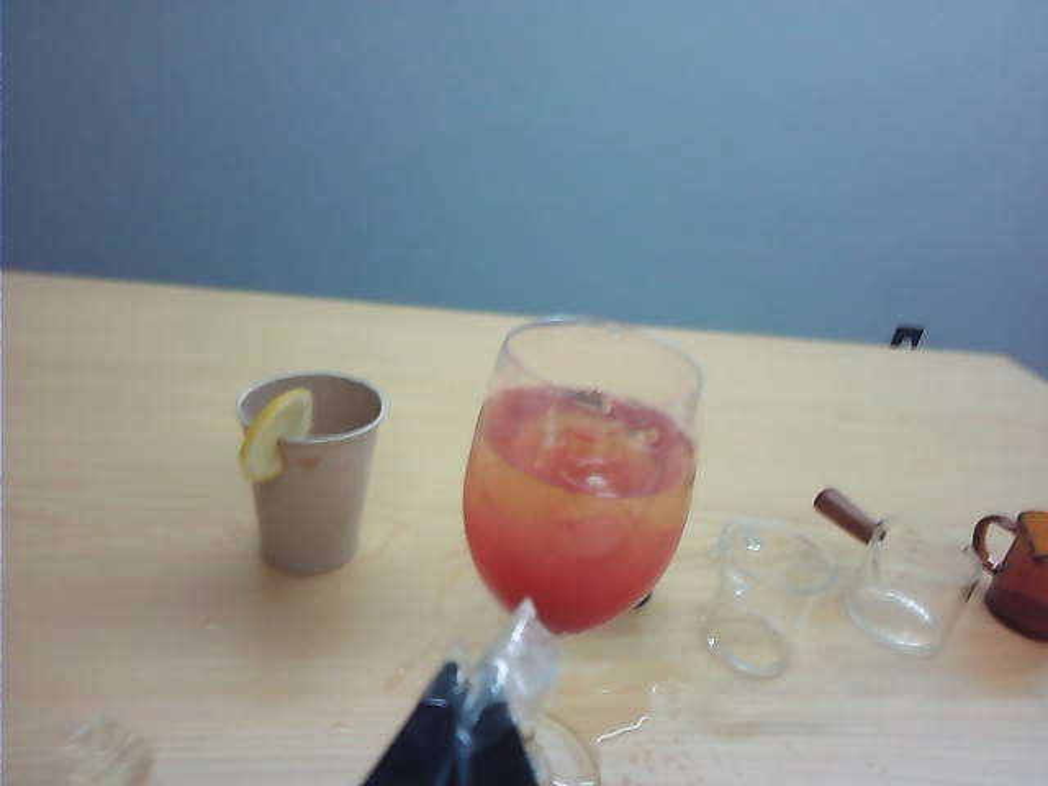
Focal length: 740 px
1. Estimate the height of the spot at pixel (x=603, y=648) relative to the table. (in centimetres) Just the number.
0.0
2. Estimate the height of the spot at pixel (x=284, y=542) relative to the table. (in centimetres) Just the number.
2.3
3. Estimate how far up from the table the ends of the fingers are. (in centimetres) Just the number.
21.3
